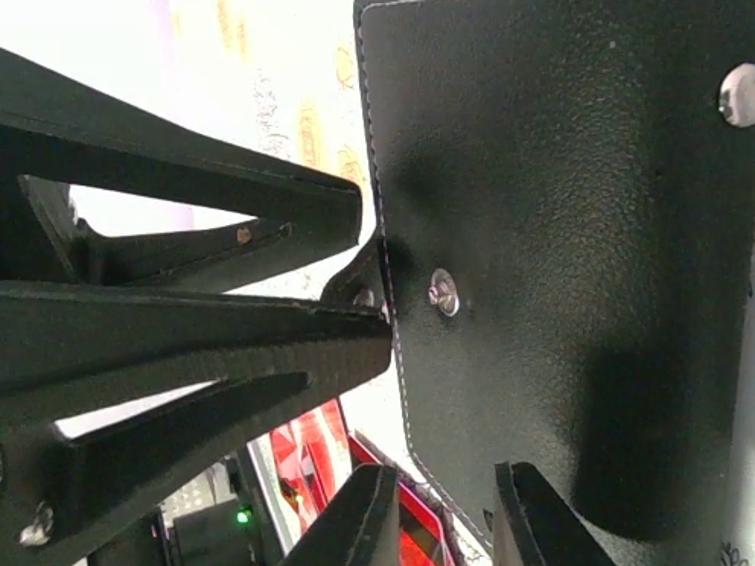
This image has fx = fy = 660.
1. The gripper needs to line up with the silver snap stud near (745,87); what side-to-side move does that take in centimetres? Roughly is fine. Say it as you would aloud.
Three centimetres to the right
2. Looking down from my wrist, is the black card holder near (565,168) off to my left?
No
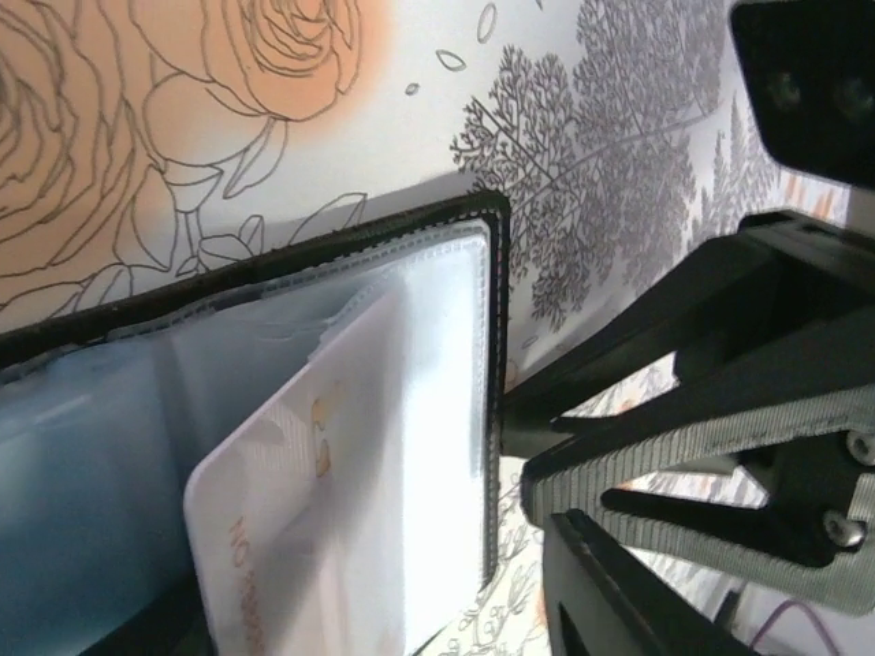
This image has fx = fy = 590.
3. The gripper needs to line up with the card holder near (19,444); what side-to-side move does that take in centimetres? Roughly is fine. Say it as you would aloud.
Four centimetres to the left
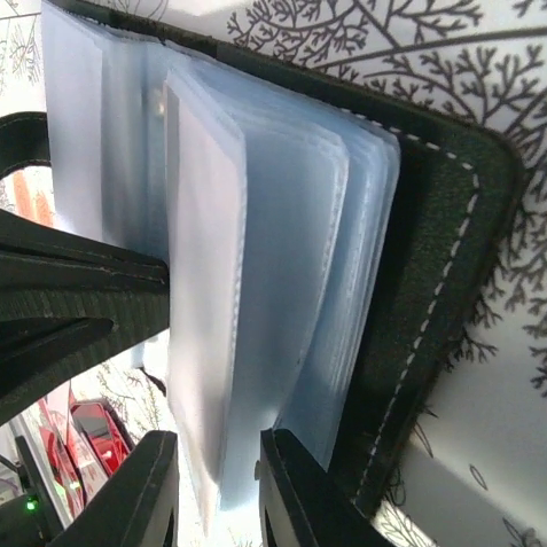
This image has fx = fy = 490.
4. The gripper needs to line up with the black card holder near (461,174); what side-to-side move does that take in centimetres? Roughly is fine. Say it as you would aloud.
Three centimetres to the right
